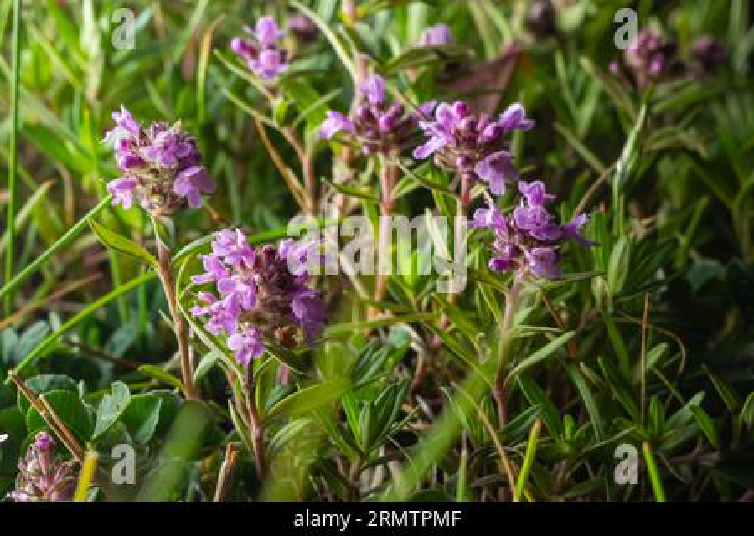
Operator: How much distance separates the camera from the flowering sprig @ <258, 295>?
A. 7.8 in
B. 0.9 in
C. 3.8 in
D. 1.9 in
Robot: A.
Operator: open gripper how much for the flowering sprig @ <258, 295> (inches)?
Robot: 0.7 in
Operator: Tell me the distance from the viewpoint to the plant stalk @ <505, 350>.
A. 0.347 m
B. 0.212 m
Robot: B.
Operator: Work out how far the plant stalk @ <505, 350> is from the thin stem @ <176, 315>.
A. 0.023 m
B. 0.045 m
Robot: B.
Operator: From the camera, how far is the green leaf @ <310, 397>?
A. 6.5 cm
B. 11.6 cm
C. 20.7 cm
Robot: C.
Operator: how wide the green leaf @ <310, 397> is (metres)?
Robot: 0.003 m
